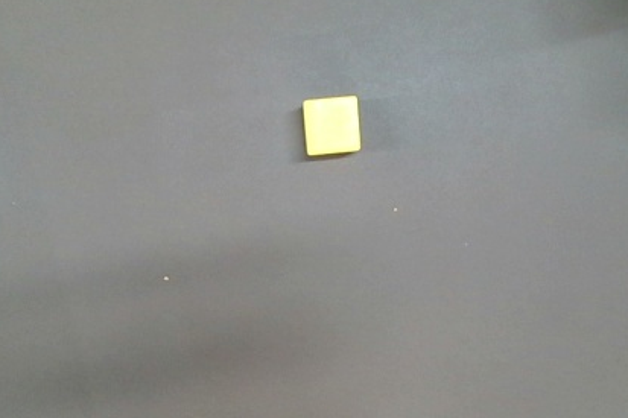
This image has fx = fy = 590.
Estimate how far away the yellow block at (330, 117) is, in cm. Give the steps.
Physical span ~ 5.1 cm
Edges: (329, 97), (334, 153)
Apparent span = sqrt((334 - 329)**2 + (153 - 97)**2) = 56 px
Distance from the camera = focal length * physical span / apparent span = 590 * 5.1 / 56 = 53.7 cm
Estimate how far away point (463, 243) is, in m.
0.604
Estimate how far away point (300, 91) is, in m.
0.576
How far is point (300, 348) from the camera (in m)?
0.627
